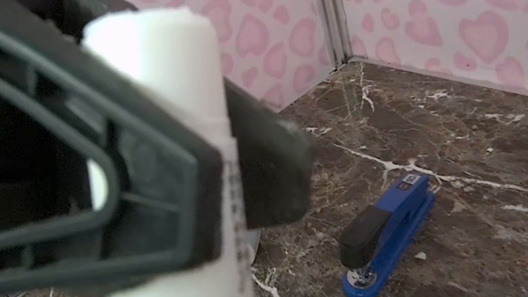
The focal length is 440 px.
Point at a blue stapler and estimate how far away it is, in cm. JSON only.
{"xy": [373, 243], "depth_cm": 41.1}
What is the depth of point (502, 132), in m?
0.539
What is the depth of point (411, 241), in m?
0.457
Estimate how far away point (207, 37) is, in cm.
6.2
